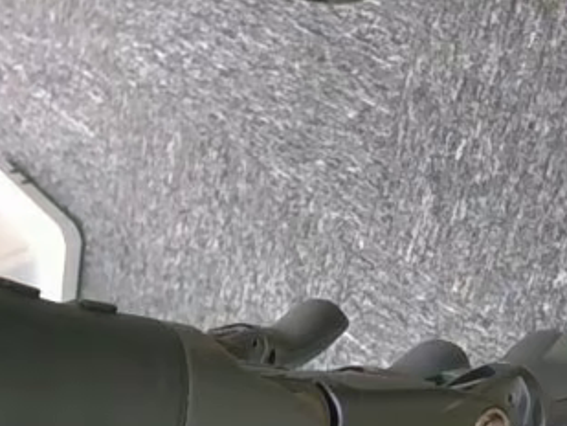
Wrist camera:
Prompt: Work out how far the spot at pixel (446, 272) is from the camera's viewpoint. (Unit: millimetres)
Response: Approximately 621 mm.

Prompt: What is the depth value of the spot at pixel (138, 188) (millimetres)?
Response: Approximately 883 mm.

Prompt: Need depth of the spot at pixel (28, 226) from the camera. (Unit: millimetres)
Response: Approximately 1019 mm.

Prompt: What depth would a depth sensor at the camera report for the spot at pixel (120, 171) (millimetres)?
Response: Approximately 899 mm.

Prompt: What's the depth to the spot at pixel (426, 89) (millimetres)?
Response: Approximately 612 mm.

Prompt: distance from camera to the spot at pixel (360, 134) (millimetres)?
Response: Approximately 663 mm.

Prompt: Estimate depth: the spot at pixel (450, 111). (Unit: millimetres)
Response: Approximately 599 mm.

